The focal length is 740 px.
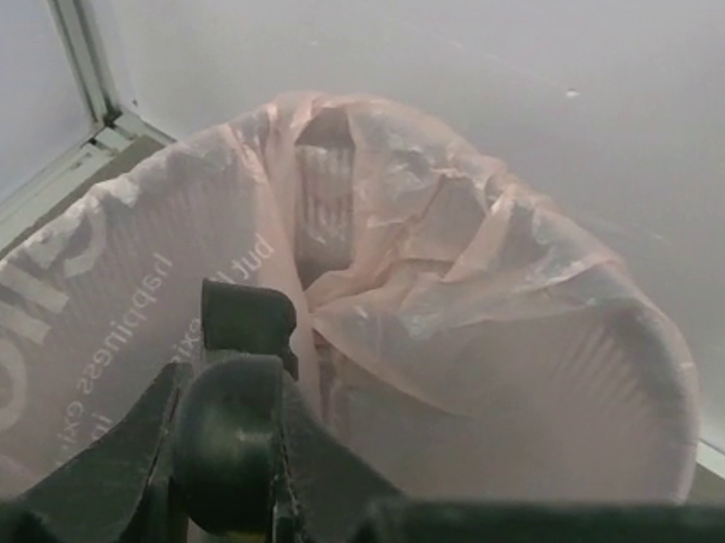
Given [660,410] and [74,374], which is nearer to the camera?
[660,410]

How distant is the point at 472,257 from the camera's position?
0.324 metres

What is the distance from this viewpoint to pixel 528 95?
0.484 meters

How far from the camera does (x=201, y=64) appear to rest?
667 millimetres

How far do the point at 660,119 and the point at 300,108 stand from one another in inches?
8.55

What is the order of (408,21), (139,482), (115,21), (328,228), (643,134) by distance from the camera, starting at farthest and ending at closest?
(115,21), (408,21), (643,134), (328,228), (139,482)

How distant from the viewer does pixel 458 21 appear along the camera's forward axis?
18.80 inches

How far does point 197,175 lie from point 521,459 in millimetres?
193

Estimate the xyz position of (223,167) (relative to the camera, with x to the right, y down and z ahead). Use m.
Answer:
(-0.066, -0.049, 0.344)

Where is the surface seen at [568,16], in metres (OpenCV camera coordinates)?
(0.111, -0.140, 0.435)

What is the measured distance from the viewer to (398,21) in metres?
0.504

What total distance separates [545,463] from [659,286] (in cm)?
25.0

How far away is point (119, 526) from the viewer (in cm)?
6.7

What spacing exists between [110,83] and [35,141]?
10.5 centimetres

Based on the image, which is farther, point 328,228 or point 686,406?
point 328,228

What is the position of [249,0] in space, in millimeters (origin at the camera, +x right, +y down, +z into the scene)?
(-89, -210, 573)

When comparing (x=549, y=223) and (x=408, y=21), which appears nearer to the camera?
(x=549, y=223)

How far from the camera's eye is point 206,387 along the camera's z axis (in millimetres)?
114

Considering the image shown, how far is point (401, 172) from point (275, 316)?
0.146 meters

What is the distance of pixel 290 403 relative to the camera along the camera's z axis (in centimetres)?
11.8

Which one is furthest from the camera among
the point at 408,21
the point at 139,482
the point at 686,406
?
the point at 408,21

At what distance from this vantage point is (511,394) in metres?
0.335

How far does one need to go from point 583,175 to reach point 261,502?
434 millimetres
